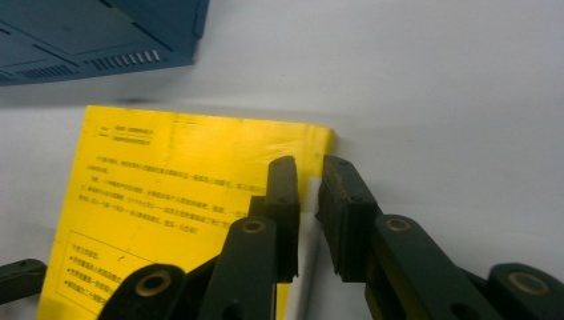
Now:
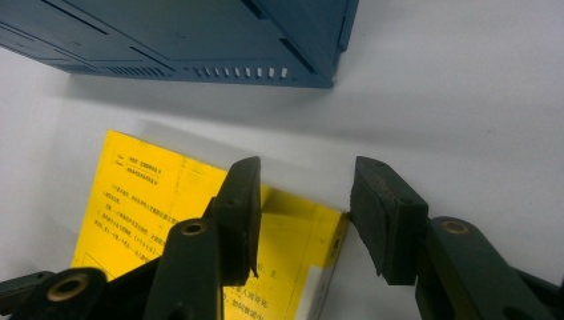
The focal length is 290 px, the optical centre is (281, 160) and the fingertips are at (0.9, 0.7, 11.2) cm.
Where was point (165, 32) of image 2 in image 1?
[53, 25]
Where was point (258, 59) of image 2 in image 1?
[130, 44]
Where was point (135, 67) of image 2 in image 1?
[45, 68]
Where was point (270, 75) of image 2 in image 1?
[148, 59]
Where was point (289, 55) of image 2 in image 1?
[147, 37]
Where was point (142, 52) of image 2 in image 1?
[45, 49]
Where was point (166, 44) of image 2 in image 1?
[60, 38]
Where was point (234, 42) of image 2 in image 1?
[105, 29]
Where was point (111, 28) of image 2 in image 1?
[10, 27]
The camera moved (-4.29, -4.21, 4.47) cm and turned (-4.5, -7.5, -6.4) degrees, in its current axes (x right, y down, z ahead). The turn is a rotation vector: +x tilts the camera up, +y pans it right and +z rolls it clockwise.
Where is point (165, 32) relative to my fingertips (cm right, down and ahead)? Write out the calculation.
Match in image 1: (53, 25)
Lens distortion: small
Without the rotation = (53, 25) rotated by (4.5, 7.5, 6.4) degrees = (117, -13)
Disparity in x = 117 - 165 = -48 px
Pixels from centre = 117 - 281 = -164 px
Depth = (focal length * move right - pixels from centre * move ahead) / disparity = (290 * (-4.29) - (-164) * 4.47) / (-48) = (-1244.1 - (-733.08)) / (-48) = -511.02 / (-48) = 10.6 cm
Right of the camera = (x - centre x) * depth / focal length = (165 - 281) * 10.6 / 290 = -4.2 cm
Down from the camera = (y - centre y) * depth / focal length = (32 - 160) * 10.6 / 290 = -4.7 cm
From the fingertips = (right, down, depth) - fingertips = (-4.2, -4.7, 10.6) - (0.9, 0.7, 11.2) = (-5.1, -5.4, -0.6) cm
Between the fingers? no
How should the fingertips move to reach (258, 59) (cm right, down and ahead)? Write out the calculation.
Match in image 1: (130, 44)
Lens distortion: small
Without the rotation = (130, 44) rotated by (4.5, 7.5, 6.4) degrees = (185, 10)
Disparity in x = 185 - 258 = -73 px
Pixels from centre = 185 - 281 = -96 px
Depth = (focal length * move right - pixels from centre * move ahead) / disparity = (290 * (-4.29) - (-96) * 4.47) / (-73) = (-1244.1 - (-429.12)) / (-73) = -814.98 / (-73) = 11.2 cm
Right of the camera = (x - centre x) * depth / focal length = (258 - 281) * 11.2 / 290 = -0.9 cm
Down from the camera = (y - centre y) * depth / focal length = (59 - 160) * 11.2 / 290 = -3.9 cm
From the fingertips = (right, down, depth) - fingertips = (-0.9, -3.9, 11.2) - (0.9, 0.7, 11.2) = (-1.8, -4.6, 0.0) cm
Between the fingers? no
